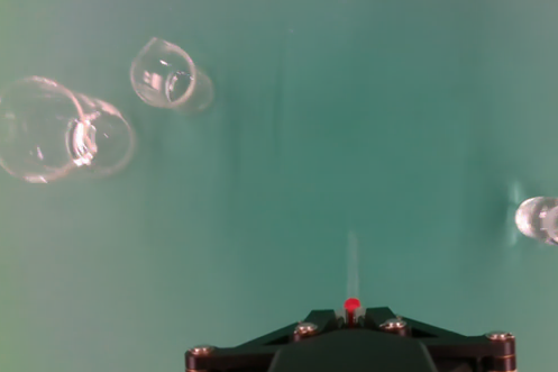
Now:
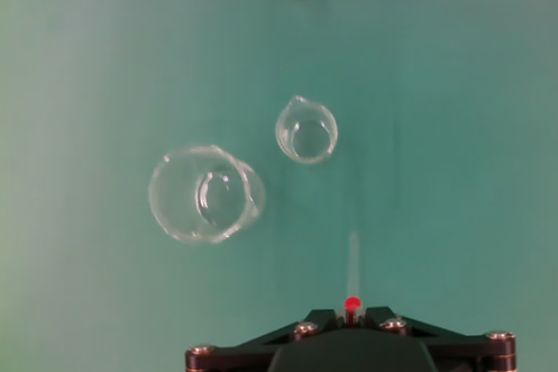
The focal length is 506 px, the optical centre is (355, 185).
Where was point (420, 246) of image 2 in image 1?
[292, 207]
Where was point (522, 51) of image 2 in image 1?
[415, 9]
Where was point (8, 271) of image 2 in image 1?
out of view
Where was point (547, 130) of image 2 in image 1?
[434, 96]
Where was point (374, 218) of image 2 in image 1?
[246, 174]
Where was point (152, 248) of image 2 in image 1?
[18, 188]
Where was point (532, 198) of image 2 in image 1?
[412, 165]
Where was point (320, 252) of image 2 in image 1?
[188, 205]
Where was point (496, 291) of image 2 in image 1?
[367, 258]
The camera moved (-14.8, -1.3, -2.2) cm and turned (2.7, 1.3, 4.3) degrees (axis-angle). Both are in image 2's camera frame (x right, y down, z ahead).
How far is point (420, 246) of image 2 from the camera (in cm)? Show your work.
Same point in image 1: (292, 207)
Lens distortion: small
Without the rotation = (292, 207) rotated by (-2.7, -1.3, -4.3) degrees = (283, 236)
Parallax in x = 283 - 420 = -137 px
Pixels from centre = 283 - 355 = -72 px
Depth = (focal length * move right - pixels from centre * move ahead) / parallax = (506 * (-14.8) - (-72) * (-2.2)) / (-137) = (-7488.8 - 158.4) / (-137) = -7647.2 / (-137) = 55.8 cm
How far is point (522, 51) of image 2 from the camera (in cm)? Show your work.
Same point in image 1: (415, 9)
Lens distortion: small
Without the rotation = (415, 9) rotated by (-2.7, -1.3, -4.3) degrees = (390, 32)
Parallax in x = 390 - 522 = -132 px
Pixels from centre = 390 - 355 = 35 px
Depth = (focal length * move right - pixels from centre * move ahead) / parallax = (506 * (-14.8) - 35 * (-2.2)) / (-132) = (-7488.8 - (-77)) / (-132) = -7411.8 / (-132) = 56.1 cm
